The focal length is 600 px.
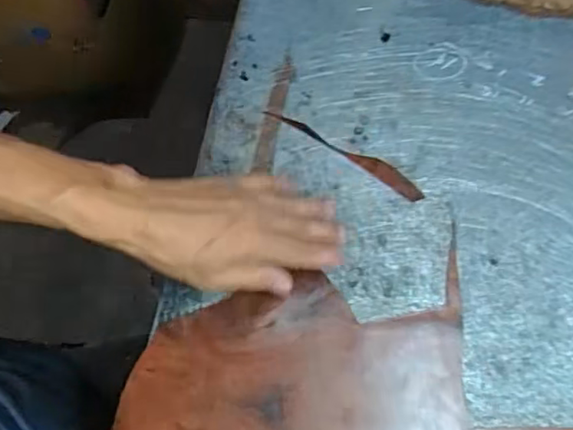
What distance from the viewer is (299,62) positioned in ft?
1.737

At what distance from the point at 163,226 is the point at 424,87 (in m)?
0.271

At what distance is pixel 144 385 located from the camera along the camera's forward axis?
431 millimetres

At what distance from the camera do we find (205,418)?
1.404ft

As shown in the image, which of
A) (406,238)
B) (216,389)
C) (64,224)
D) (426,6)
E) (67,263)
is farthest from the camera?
(67,263)

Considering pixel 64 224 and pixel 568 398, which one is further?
pixel 568 398

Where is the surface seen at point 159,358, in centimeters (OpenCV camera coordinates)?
(-9.4, 10.6, 43.8)

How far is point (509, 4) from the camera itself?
55.4 centimetres

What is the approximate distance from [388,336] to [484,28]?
0.954ft

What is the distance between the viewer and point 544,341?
456mm

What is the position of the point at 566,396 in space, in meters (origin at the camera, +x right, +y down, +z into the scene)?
(0.202, 0.131, 0.442)

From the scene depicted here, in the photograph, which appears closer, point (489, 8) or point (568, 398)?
point (568, 398)

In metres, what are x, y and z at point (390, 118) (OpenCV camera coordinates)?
(0.089, -0.083, 0.518)

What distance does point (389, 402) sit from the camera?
43.5 cm

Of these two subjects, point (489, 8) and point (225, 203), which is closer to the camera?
point (225, 203)

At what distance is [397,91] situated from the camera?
1.722 ft

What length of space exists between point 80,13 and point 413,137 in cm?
102.7

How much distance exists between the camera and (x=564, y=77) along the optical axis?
0.530 m

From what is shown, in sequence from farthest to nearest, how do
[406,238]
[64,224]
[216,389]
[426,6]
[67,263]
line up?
1. [67,263]
2. [426,6]
3. [406,238]
4. [216,389]
5. [64,224]

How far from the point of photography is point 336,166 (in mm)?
498

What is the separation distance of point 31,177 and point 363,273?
25.3 cm

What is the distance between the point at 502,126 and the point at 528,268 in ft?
0.407

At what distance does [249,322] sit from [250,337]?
0.011m
